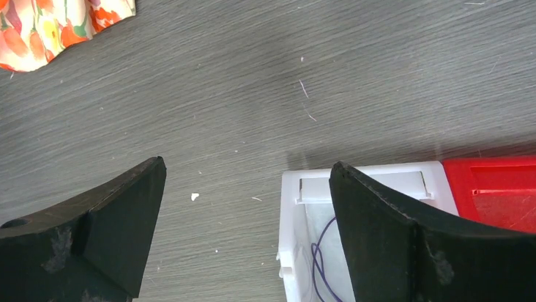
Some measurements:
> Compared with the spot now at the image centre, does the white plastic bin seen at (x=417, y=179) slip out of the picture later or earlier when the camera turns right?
later
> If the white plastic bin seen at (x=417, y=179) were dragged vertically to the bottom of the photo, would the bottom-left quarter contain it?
no
